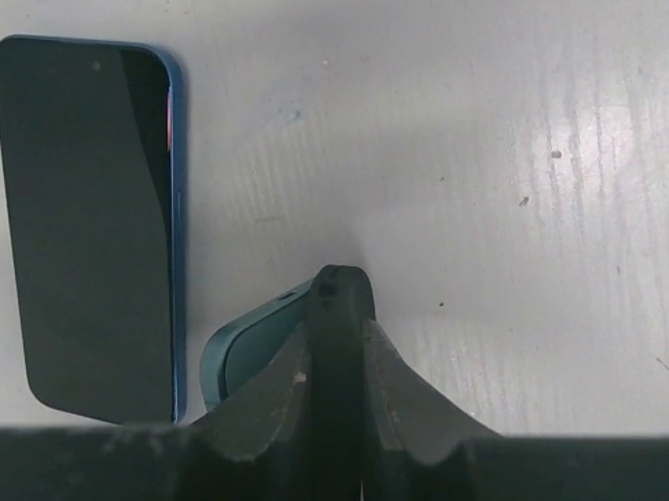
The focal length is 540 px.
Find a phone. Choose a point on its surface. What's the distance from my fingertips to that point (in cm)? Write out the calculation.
Where the fingertips would meet: pixel (338, 332), depth ≈ 14.9 cm
Phone: pixel (89, 110), depth ≈ 18.3 cm
Ahead = object depth − fingertip depth = 18.3 − 14.9 = 3.4 cm
Right of the fingertips ≈ -8.6 cm
Down from the fingertips ≈ -7.2 cm
Distance = √(ahead² + right² + down²) = √(3.4² + (-8.6)² + (-7.2)²) = 11.7 cm
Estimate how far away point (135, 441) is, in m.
0.034
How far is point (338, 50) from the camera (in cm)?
16.5
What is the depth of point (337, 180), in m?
0.176
